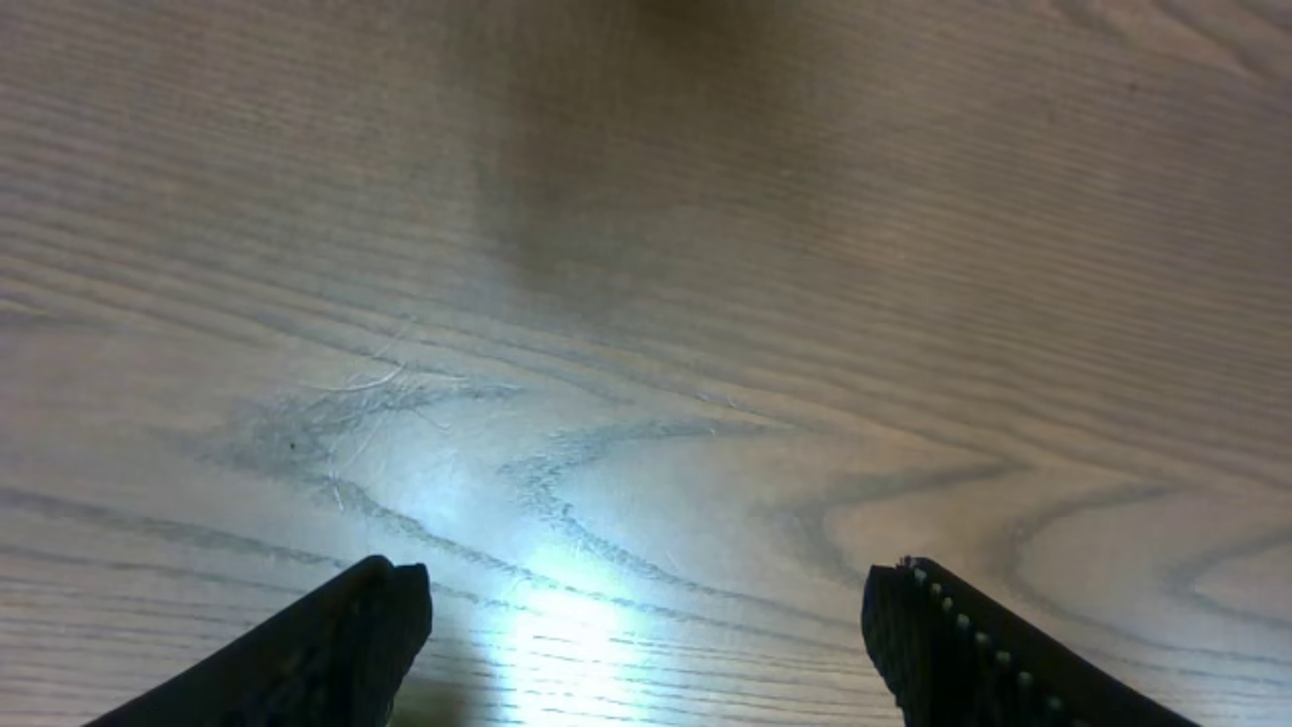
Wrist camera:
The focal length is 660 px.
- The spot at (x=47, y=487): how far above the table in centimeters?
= 0.0
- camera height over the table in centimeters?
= 24.7
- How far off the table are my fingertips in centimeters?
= 15.9
